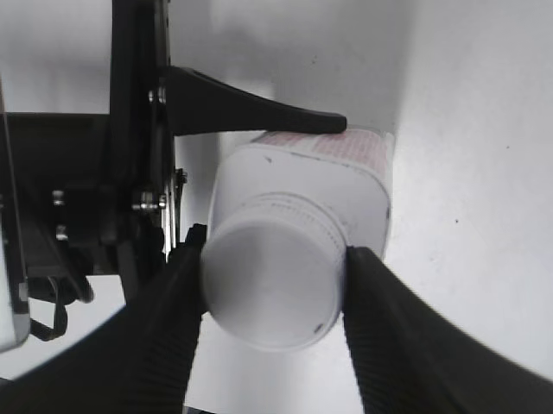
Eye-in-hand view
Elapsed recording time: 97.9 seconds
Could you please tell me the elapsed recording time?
The elapsed recording time is 97.9 seconds.
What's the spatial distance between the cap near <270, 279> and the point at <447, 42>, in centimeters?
14.0 centimeters.
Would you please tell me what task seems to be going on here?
The gripper seems to be grasping or handling a white container.
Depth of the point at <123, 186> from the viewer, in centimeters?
14.2 centimeters.
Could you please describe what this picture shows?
A black robotic gripper is around a white container with a rounded white top, above a plain pale surface.
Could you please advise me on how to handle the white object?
Hold it gently but securely around its sides, and avoid squeezing it too hard.
